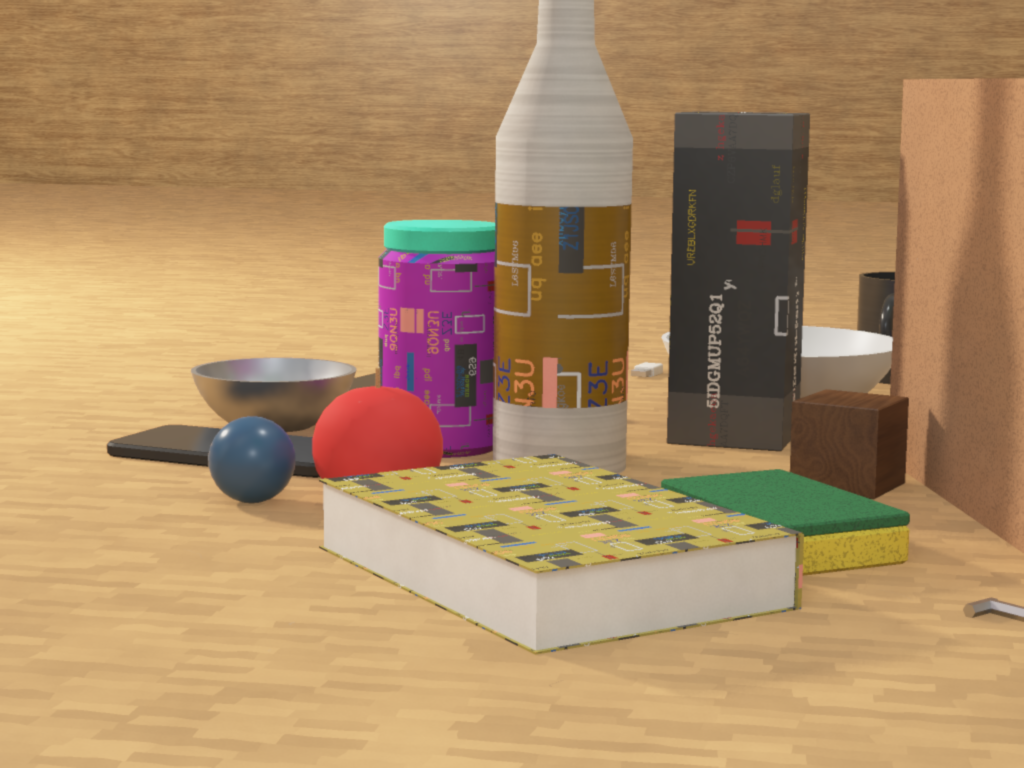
Between the jar near [441, 324] and the cube near [851, 440], the distance is 0.242 m.
The depth of the cube near [851, 440] is 0.995 m.
Of the bowl near [273, 397] and the ball near [251, 459], the one nearer the lens is the ball.
Measured from the camera, the spot at pixel [693, 283] is 1.122 m away.
